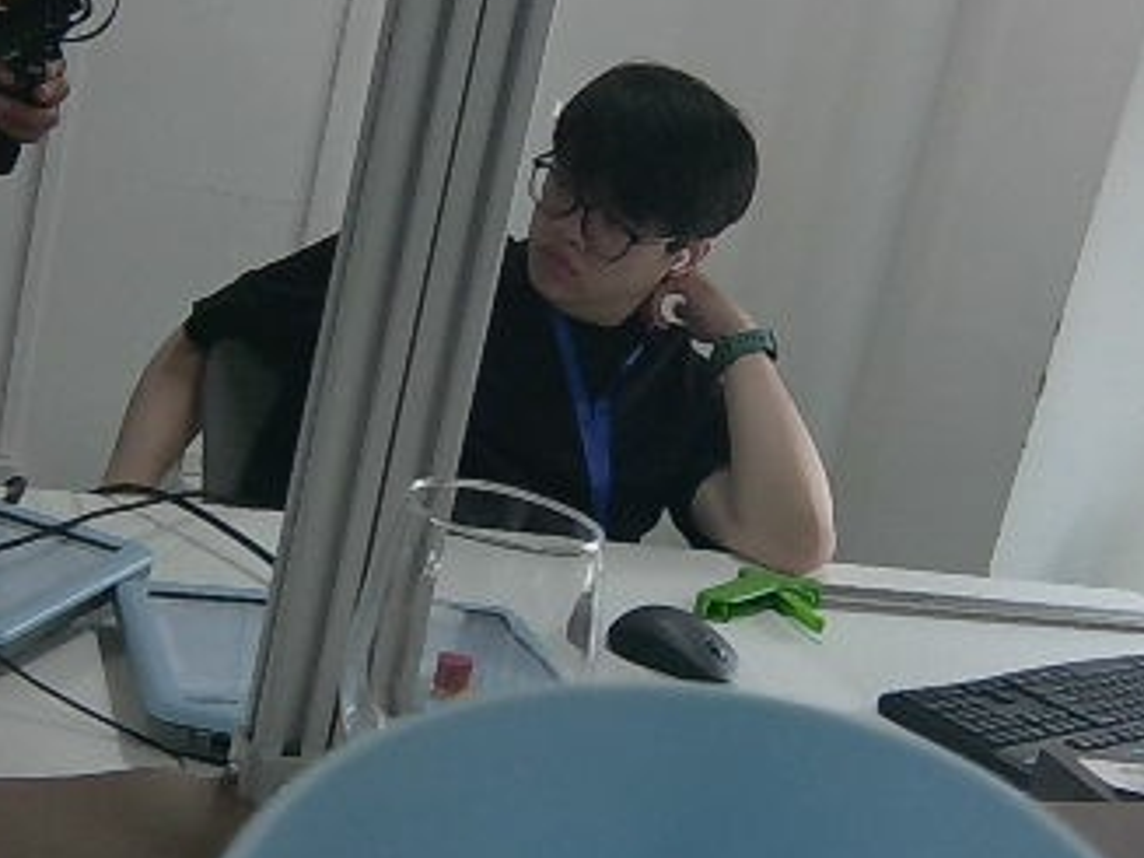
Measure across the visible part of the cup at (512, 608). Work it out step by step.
Actual size ≈ 7.0 cm
Edges: (361, 603), (596, 611)
Size in pixels = √((596 - 361)² + (611 - 603)²) = 235 px
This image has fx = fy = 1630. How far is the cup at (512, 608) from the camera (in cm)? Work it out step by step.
Distance from the camera = focal length · actual size / size in pixels = 1630 · 7.0 / 235 = 48.6 cm
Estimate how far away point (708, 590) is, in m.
1.412
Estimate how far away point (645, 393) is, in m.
1.634
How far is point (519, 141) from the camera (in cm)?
64.4
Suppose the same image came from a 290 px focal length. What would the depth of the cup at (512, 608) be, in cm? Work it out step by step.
Distance from the camera = focal length · actual size / size in pixels = 290 · 7.0 / 235 = 8.6 cm
